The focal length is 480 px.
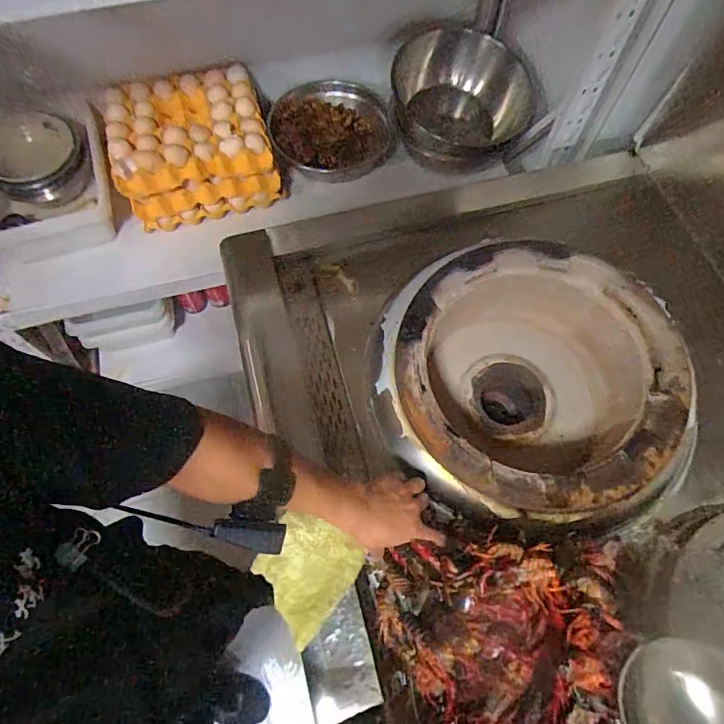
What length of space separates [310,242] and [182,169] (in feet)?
0.896

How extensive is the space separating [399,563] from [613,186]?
2.389 feet

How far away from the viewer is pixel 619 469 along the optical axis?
60.2 cm

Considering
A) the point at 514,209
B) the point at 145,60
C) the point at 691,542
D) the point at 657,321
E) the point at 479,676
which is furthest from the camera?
the point at 145,60

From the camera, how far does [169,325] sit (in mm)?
1219

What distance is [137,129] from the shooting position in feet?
2.820

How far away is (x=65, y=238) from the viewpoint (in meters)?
0.883

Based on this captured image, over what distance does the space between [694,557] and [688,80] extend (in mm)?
748

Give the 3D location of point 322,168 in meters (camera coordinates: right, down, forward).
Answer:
(-0.078, -0.381, 0.953)

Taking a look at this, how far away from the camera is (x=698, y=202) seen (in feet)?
2.766

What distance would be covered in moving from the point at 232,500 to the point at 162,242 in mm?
655

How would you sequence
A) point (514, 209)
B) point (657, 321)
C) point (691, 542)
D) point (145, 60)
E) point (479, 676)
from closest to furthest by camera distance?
point (479, 676)
point (691, 542)
point (657, 321)
point (514, 209)
point (145, 60)

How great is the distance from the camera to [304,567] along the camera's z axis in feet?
1.822

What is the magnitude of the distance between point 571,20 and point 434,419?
0.739m

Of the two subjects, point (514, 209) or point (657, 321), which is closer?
point (657, 321)

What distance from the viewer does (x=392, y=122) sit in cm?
106.9

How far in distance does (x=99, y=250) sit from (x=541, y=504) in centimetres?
86.2

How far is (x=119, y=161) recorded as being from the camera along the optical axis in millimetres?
831

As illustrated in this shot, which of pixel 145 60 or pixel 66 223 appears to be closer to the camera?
pixel 66 223

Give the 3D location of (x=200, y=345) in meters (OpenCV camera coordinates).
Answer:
(-0.445, -0.046, 1.326)

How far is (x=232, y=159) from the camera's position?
86.1 cm

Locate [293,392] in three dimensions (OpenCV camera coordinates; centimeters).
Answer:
(-10.2, 4.5, 71.7)
